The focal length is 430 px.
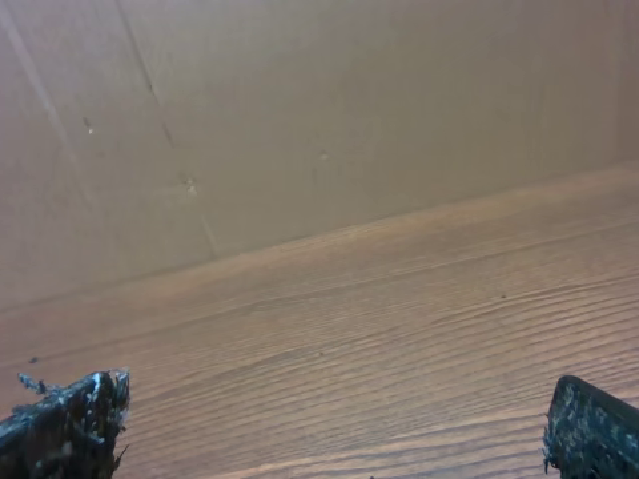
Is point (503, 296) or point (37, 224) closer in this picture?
point (503, 296)

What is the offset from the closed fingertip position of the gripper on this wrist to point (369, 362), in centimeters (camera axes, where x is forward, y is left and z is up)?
(27.8, -3.9, -7.2)

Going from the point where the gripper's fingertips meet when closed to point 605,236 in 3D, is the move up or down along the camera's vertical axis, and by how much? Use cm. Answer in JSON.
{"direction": "up", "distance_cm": 3.8}

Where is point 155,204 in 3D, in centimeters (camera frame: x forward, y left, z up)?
(63.1, 23.4, 5.1)

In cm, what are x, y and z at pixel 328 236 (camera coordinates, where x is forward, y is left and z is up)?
(63.4, -1.4, 0.5)

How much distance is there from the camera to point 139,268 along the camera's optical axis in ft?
2.209

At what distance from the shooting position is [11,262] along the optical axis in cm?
66.8

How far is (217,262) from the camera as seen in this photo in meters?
0.653

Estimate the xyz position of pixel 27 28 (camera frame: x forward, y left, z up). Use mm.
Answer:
(538, 354, 257)

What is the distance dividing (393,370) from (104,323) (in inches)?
15.77

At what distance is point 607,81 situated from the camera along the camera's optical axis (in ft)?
1.837

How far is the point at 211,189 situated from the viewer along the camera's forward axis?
2.041 feet

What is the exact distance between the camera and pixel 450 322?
1.282ft

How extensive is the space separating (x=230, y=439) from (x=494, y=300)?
0.263 meters

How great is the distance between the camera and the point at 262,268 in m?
0.594

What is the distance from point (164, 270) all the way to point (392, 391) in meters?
0.453

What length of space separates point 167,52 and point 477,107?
41.0 cm

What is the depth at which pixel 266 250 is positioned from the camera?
646mm

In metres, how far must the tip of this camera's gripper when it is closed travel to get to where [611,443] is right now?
0.051

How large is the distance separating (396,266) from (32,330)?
19.78 inches

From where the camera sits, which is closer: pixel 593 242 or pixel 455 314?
pixel 455 314

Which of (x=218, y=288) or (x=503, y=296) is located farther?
(x=218, y=288)

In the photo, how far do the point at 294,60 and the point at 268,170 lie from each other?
0.494 ft

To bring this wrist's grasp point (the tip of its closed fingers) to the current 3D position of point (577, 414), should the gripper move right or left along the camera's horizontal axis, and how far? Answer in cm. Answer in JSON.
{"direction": "right", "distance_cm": 4.6}

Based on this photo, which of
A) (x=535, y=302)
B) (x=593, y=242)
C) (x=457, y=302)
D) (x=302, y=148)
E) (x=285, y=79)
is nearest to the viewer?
(x=535, y=302)

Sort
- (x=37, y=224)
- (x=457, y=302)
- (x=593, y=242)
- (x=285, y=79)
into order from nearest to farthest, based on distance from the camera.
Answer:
(x=457, y=302)
(x=593, y=242)
(x=285, y=79)
(x=37, y=224)

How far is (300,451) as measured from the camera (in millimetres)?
311
